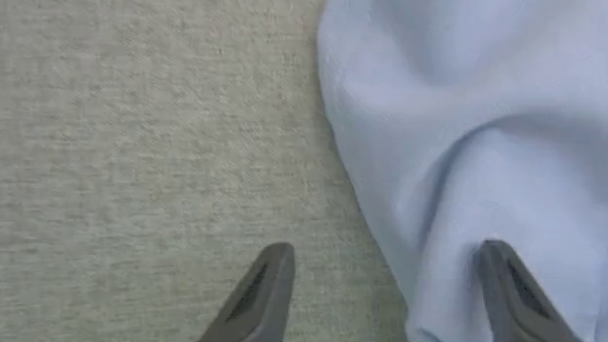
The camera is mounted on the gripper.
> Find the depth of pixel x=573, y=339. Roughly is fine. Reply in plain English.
The camera is separated from pixel x=573, y=339 by 7 centimetres.
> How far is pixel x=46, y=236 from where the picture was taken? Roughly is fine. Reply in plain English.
Pixel x=46, y=236 lies at roughly 13 centimetres from the camera.
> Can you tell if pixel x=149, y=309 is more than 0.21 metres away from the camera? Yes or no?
no
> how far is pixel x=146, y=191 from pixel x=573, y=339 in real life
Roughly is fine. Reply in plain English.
The estimated distance from pixel x=146, y=191 to pixel x=573, y=339 is 11 centimetres.
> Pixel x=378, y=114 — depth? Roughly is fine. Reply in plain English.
The range from the camera to pixel x=378, y=114 is 12 centimetres.
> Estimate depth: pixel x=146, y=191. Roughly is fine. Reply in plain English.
Pixel x=146, y=191 is at a depth of 13 centimetres.
